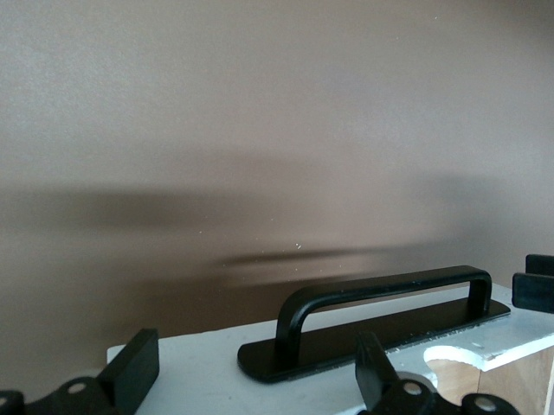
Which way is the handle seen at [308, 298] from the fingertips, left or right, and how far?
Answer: About 24 mm to the right, I think.
